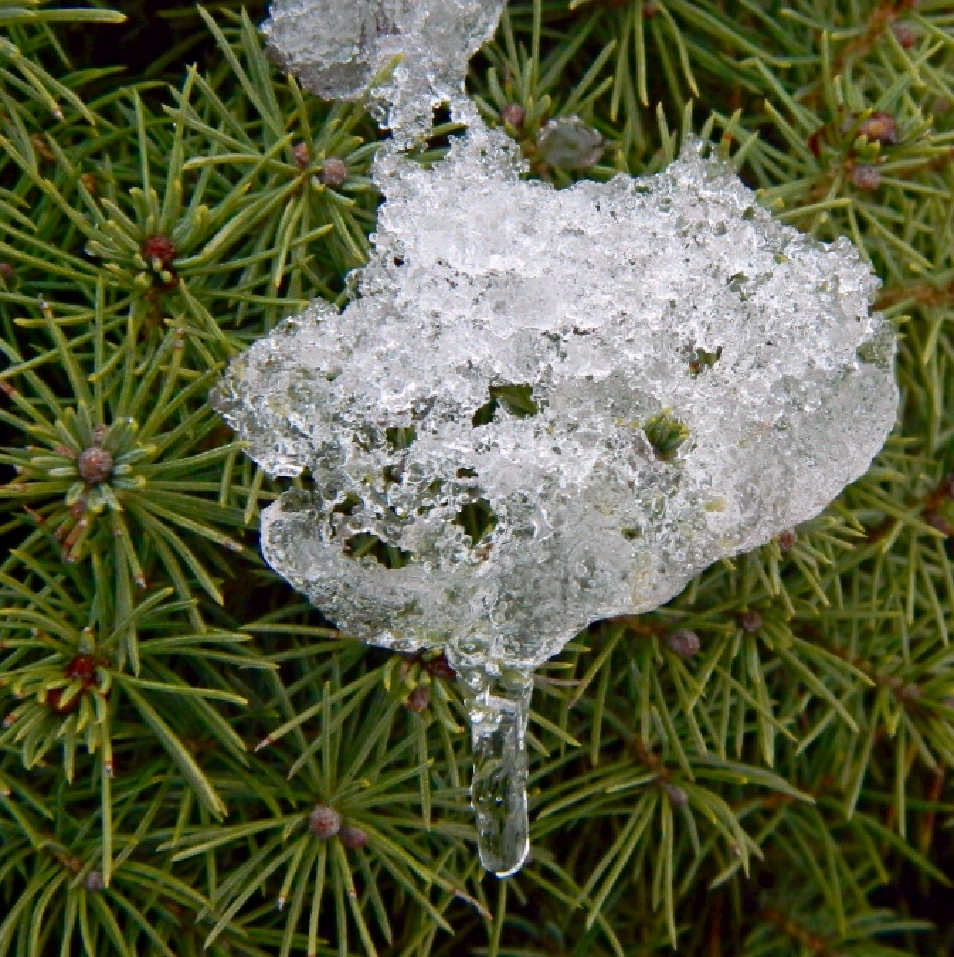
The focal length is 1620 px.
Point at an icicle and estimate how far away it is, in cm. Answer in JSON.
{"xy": [501, 769], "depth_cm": 13.8}
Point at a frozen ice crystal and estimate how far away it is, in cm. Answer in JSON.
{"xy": [556, 413], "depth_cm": 13.5}
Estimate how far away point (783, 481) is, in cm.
13.7
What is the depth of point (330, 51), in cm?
14.1
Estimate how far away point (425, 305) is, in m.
0.134
